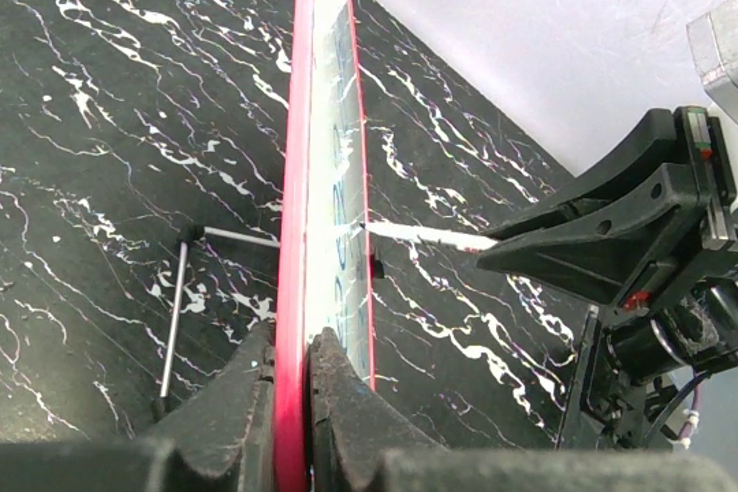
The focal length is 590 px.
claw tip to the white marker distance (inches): 9.2
